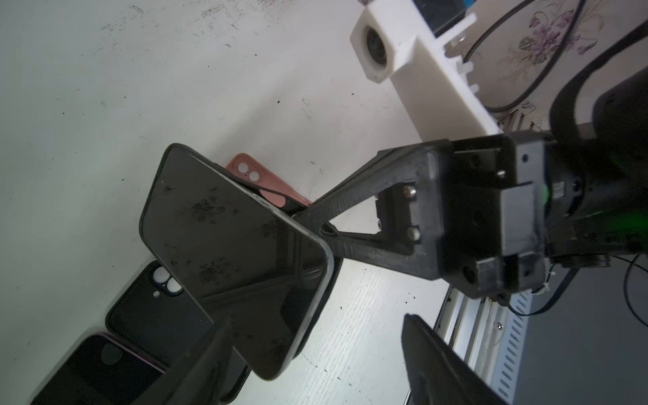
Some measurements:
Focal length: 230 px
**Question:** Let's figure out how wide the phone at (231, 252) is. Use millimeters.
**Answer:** 67mm

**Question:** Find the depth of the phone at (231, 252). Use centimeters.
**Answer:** 12.3cm

